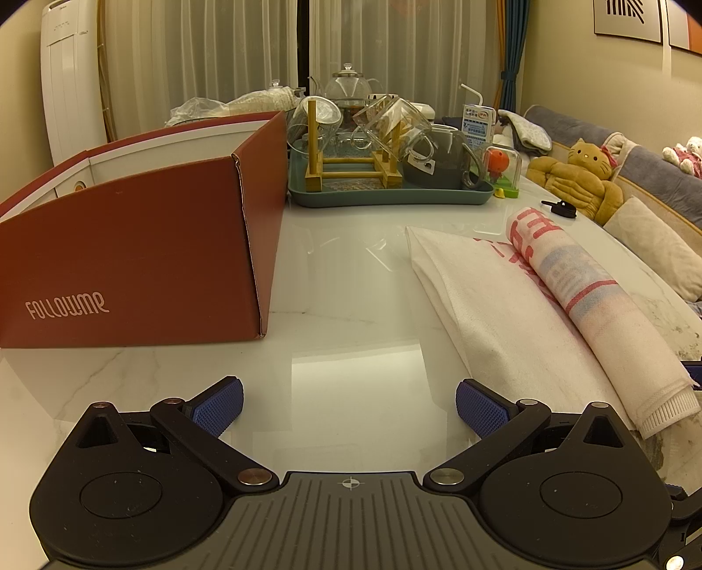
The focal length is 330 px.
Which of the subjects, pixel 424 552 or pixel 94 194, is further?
pixel 94 194

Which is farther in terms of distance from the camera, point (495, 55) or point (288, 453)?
point (495, 55)

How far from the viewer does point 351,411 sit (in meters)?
0.149

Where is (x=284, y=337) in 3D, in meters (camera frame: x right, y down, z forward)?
(-0.039, 0.020, 0.187)

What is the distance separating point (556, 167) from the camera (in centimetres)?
121.2

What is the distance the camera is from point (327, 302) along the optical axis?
0.697 ft

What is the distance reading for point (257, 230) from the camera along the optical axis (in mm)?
170

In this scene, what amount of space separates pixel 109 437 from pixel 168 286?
0.314 feet

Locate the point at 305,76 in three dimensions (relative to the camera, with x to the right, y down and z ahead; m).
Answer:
(-0.101, -0.494, 0.587)

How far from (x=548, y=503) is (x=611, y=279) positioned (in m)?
0.206

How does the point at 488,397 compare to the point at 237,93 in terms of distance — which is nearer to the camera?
the point at 488,397

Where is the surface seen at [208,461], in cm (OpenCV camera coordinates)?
(-3.2, 3.6, 6.3)

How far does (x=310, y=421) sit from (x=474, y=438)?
7.6 cm

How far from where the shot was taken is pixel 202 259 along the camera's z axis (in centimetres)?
14.5

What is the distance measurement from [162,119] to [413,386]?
1.845 m

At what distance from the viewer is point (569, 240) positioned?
0.213 meters

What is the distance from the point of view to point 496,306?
205 mm

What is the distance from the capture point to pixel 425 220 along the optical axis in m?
0.316

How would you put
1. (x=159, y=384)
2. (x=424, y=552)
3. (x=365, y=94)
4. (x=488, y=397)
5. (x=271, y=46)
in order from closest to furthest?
(x=424, y=552) → (x=488, y=397) → (x=159, y=384) → (x=365, y=94) → (x=271, y=46)

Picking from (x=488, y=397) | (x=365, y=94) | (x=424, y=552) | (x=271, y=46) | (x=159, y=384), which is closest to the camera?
(x=424, y=552)

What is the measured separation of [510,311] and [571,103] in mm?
1871

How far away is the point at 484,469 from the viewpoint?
6.1cm

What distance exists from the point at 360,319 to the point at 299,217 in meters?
0.160
